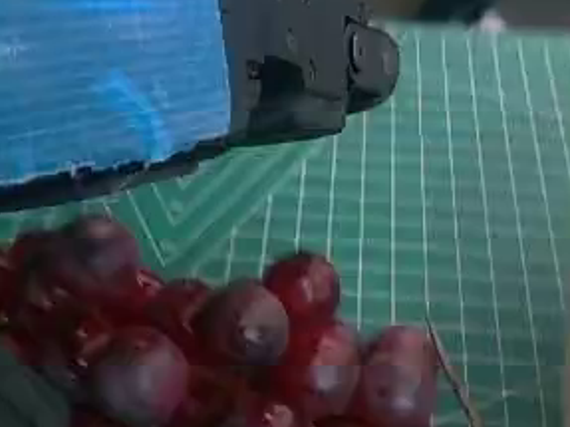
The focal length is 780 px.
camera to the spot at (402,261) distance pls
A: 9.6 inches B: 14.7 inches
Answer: A
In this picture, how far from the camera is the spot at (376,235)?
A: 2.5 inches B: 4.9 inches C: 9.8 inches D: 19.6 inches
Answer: C
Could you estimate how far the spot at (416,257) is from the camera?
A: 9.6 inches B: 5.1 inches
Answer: A
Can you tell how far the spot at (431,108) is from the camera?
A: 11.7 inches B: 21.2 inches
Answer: A
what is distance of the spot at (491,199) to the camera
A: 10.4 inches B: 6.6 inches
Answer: A
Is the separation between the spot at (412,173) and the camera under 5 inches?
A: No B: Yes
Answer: A
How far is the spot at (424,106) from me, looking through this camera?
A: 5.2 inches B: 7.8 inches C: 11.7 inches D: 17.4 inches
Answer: C
